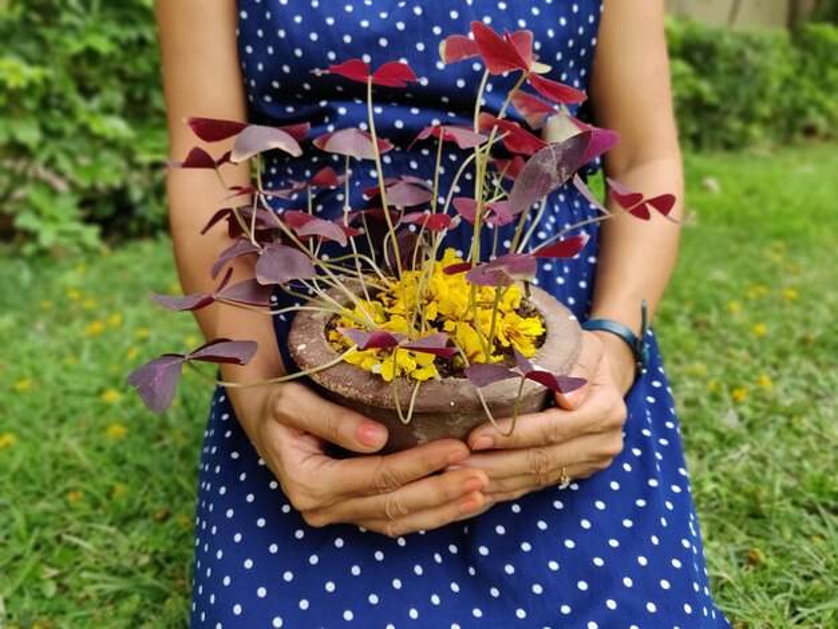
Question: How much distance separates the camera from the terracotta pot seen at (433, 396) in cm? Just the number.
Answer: 76.5

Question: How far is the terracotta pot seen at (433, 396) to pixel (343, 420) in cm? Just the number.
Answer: 7.0

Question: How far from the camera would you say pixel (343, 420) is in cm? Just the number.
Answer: 79.5

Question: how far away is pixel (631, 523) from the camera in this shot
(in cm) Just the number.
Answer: 88.4

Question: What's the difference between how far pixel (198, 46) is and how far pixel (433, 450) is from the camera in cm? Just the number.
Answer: 21.0

